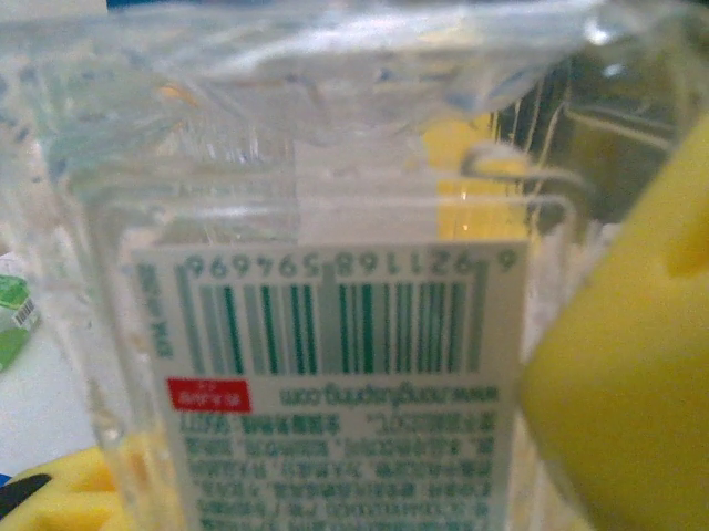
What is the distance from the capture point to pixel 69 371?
1.364 feet

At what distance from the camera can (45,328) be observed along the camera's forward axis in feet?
1.457

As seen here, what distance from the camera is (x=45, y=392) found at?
0.396m

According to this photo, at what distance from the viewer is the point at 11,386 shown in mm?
393

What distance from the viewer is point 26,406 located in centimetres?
38.3

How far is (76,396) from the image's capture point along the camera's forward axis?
0.399 meters

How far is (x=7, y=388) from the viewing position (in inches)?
15.40
